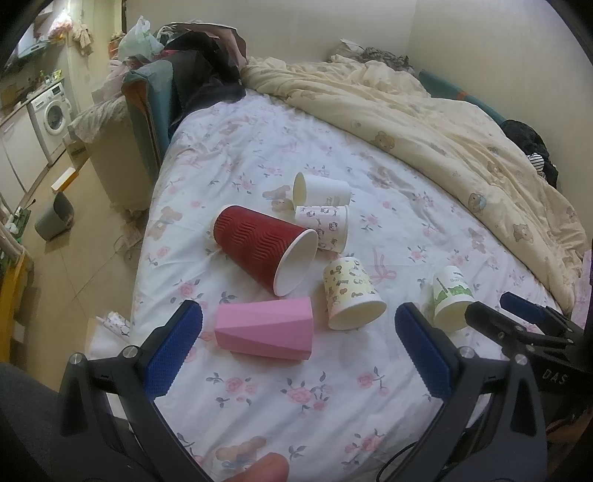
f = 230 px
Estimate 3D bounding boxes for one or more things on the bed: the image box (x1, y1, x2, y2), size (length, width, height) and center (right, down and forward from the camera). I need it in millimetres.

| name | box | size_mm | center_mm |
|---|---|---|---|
| pink cup | [215, 297, 313, 360] | [91, 55, 55] | [-34, 89, 215] |
| plain white paper cup | [324, 257, 387, 330] | [75, 64, 56] | [65, 61, 259] |
| red paper cup | [213, 205, 318, 296] | [129, 76, 73] | [-47, 6, 266] |

